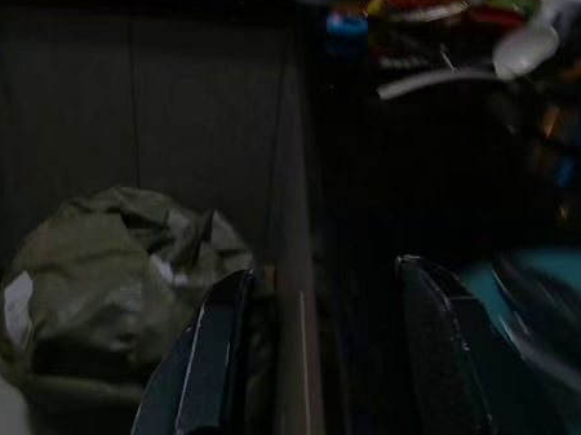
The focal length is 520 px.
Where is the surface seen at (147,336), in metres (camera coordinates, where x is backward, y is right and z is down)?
(-0.820, -0.222, 0.184)

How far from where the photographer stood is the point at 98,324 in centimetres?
83.4

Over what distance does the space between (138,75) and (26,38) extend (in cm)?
22.3

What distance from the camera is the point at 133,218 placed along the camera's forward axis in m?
1.063

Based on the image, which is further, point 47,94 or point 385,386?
point 47,94

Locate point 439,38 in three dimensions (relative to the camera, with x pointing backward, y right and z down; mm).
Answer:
(-794, 228, -276)

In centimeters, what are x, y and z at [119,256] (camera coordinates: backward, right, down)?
(-89.3, -29.1, 6.5)

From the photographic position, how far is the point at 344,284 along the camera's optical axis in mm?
255

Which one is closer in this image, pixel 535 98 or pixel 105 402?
pixel 535 98

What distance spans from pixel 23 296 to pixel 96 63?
1.564ft

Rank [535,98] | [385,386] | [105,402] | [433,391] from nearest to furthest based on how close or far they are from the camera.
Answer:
[433,391] → [385,386] → [535,98] → [105,402]

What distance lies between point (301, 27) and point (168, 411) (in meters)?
0.758

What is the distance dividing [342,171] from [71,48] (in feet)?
2.849

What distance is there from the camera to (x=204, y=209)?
125.6 centimetres

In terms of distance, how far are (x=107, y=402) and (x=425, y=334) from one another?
0.880 metres

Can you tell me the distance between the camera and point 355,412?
0.191 meters

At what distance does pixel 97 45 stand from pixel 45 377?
62.8 cm

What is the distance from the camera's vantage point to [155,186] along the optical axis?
1.217m

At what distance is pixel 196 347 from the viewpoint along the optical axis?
8.2cm

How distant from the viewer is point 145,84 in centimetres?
108.0

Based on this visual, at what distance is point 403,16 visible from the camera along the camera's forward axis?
0.890 m

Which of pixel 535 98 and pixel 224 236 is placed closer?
pixel 535 98

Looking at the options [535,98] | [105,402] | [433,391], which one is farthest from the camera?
[105,402]
